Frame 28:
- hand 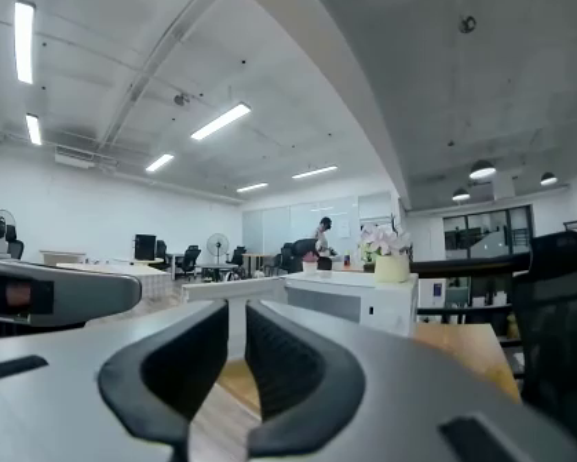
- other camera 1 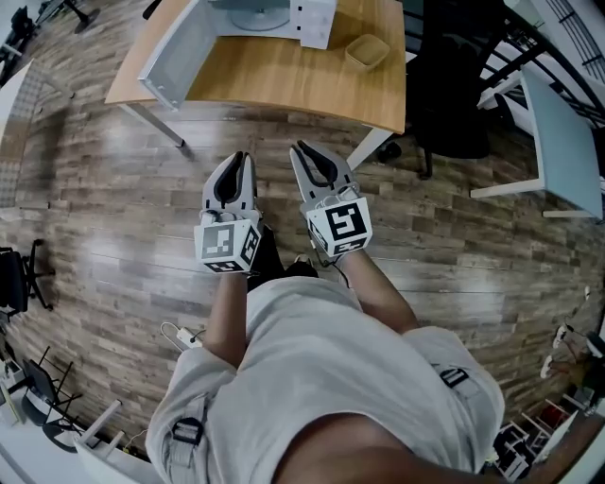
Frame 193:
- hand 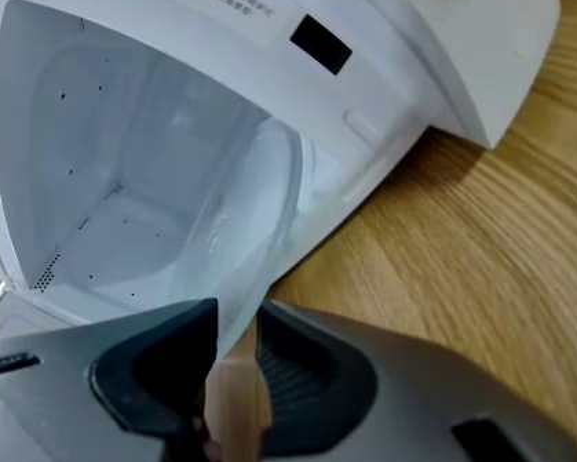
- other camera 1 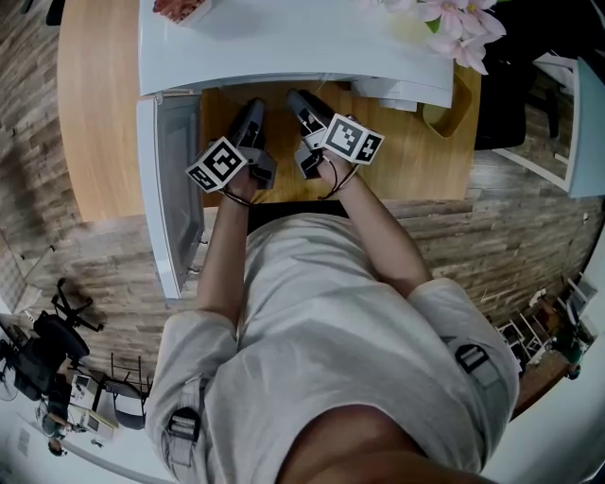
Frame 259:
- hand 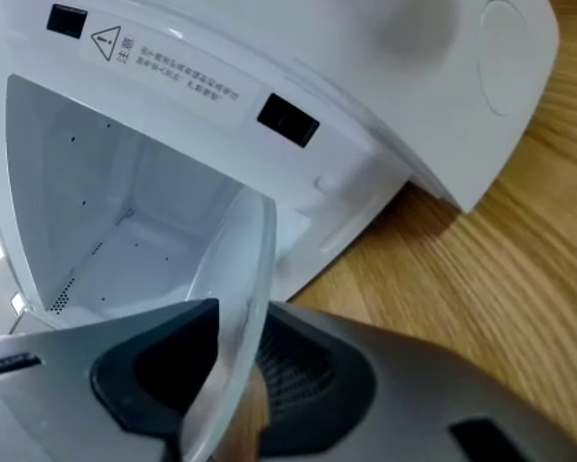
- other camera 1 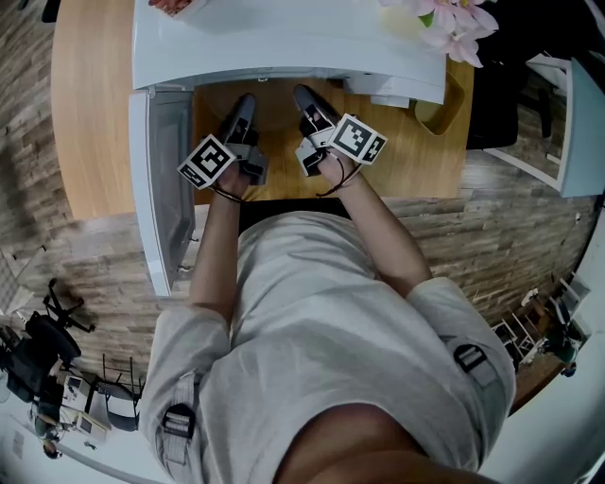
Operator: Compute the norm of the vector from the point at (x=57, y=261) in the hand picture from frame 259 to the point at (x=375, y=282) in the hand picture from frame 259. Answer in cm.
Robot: 30
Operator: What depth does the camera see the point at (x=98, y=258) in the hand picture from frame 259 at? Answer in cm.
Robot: 23
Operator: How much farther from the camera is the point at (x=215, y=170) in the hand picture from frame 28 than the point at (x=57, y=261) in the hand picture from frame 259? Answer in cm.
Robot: 492
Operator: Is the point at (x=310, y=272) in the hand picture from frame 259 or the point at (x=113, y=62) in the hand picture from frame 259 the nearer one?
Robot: point at (x=113, y=62) in the hand picture from frame 259
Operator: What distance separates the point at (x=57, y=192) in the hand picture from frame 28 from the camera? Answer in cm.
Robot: 276
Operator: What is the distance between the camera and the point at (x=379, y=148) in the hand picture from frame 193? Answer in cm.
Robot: 9
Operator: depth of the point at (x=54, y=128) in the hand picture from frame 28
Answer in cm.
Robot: 219
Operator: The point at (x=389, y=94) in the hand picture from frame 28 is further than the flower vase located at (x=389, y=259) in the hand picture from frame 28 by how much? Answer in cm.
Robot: 152
